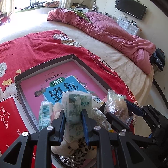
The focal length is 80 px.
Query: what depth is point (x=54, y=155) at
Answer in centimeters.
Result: 8.8 centimeters
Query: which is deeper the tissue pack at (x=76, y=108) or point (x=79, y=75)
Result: Point (x=79, y=75)
